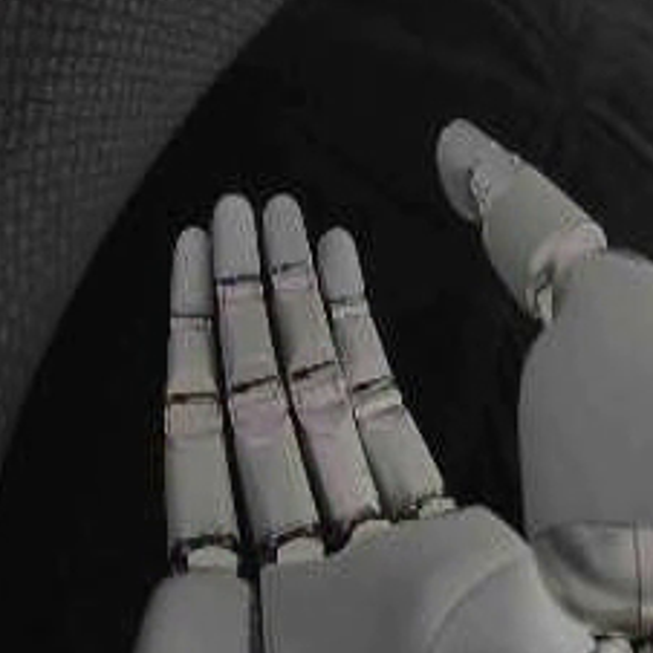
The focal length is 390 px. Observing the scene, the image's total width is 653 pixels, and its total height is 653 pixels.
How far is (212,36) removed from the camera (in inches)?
9.52

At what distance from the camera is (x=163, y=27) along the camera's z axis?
0.645 ft

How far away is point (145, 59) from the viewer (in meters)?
0.198

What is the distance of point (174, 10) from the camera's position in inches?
7.70

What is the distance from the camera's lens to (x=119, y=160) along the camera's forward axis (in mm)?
223

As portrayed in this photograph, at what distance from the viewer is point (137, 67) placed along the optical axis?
196mm
